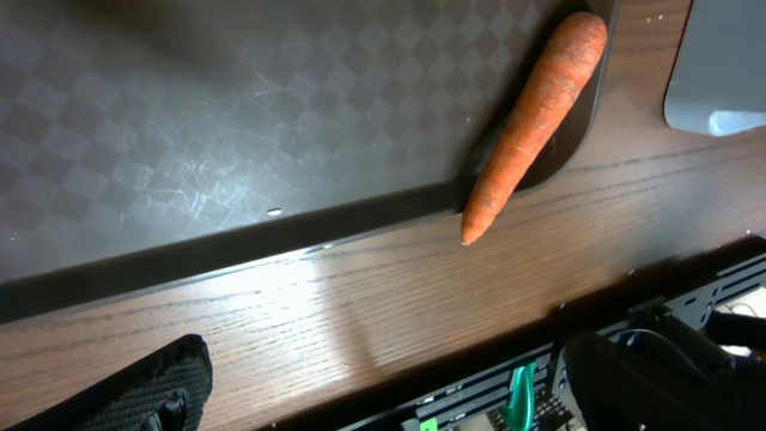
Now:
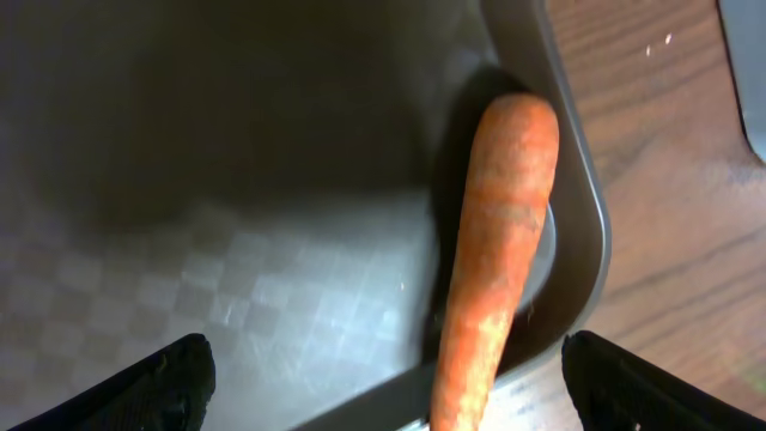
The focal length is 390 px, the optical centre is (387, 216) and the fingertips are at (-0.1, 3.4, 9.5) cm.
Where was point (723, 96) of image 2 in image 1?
[666, 68]
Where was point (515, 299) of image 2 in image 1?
[545, 142]
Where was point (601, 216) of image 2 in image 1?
[592, 113]
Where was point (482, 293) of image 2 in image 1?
[533, 131]
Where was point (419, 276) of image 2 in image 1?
[479, 119]
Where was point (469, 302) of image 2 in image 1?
[523, 134]
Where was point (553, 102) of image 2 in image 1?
[607, 28]
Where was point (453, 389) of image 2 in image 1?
[494, 185]
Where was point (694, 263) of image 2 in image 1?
[608, 167]
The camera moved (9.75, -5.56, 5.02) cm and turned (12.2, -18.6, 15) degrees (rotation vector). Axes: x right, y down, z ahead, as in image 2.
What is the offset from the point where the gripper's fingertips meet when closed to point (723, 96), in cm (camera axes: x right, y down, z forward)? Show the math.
In image 1: (666, 68)
Lens distortion: small
Corrected for the turn = (666, 68) rotated by (-12.2, 18.6, -15) degrees = (823, 25)
Parallax in x = 823 - 723 = 100 px
Pixels from centre = 823 - 387 = 436 px
Depth = (focal length · move right - pixels from centre · move ahead) / parallax = (390 · 9.75 - 436 · 5.02) / 100 = (3802.5 - 2188.72) / 100 = 1613.78 / 100 = 16.1 cm
Right of the camera ≈ 14.1 cm
Down from the camera ≈ -5.0 cm
From the fingertips = (right, down, depth) - fingertips = (14.1, -5.0, 16.1) - (-0.1, 3.4, 9.5) = (14.2, -8.4, 6.6) cm
Is that point where the fingertips would close? no
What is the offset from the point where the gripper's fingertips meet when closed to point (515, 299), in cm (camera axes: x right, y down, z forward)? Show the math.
In image 1: (545, 142)
Lens distortion: small
Corrected for the turn = (545, 142) rotated by (-12.2, 18.6, -15) degrees = (692, 156)
Parallax in x = 692 - 515 = 177 px
Pixels from centre = 692 - 387 = 305 px
Depth = (focal length · move right - pixels from centre · move ahead) / parallax = (390 · 9.75 - 305 · 5.02) / 177 = (3802.5 - 1531.1) / 177 = 2271.4 / 177 = 12.8 cm
Right of the camera = (x - centre x) · depth / focal length = (515 - 387) · 12.8 / 390 = 4.2 cm
Down from the camera = (y - centre y) · depth / focal length = (299 - 216) · 12.8 / 390 = 2.7 cm
From the fingertips = (right, down, depth) - fingertips = (4.2, 2.7, 12.8) - (-0.1, 3.4, 9.5) = (4.3, -0.7, 3.3) cm
Is that point where the fingertips would close? no
